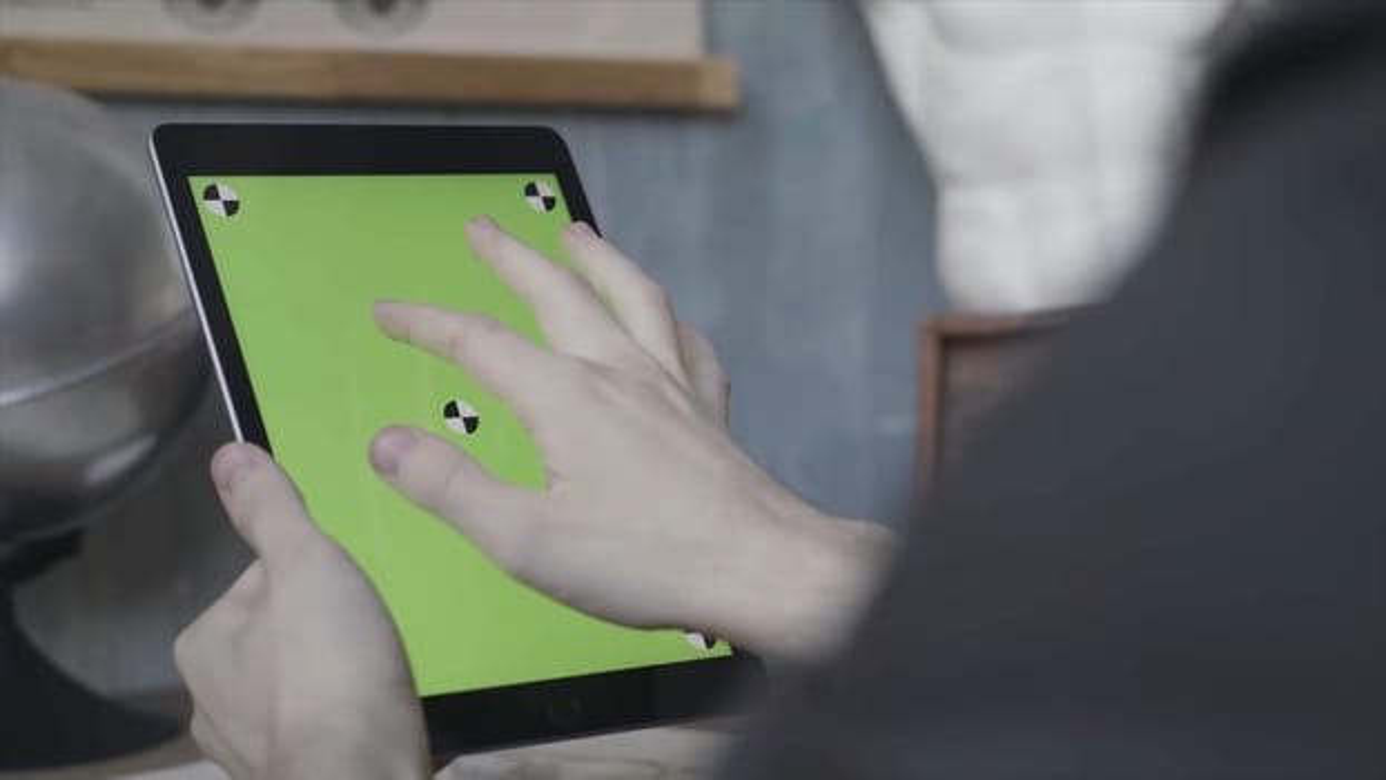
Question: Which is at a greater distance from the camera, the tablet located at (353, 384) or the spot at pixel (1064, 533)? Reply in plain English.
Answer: Between the tablet located at (353, 384) and the spot at pixel (1064, 533), the more distant from the lens is the tablet located at (353, 384).

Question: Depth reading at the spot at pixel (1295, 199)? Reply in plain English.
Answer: Seen from the camera, the spot at pixel (1295, 199) lies at a depth of 47.1 centimeters.

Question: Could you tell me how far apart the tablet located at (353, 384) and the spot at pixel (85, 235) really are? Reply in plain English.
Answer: As the crow flies, the tablet located at (353, 384) to the spot at pixel (85, 235) is 38.6 centimeters.

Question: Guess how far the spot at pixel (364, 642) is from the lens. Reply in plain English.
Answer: The distance between the lens and the spot at pixel (364, 642) is 85.0 centimeters.

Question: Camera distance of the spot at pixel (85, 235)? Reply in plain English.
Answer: In this image, the depth of the spot at pixel (85, 235) is roughly 134.8 centimeters.

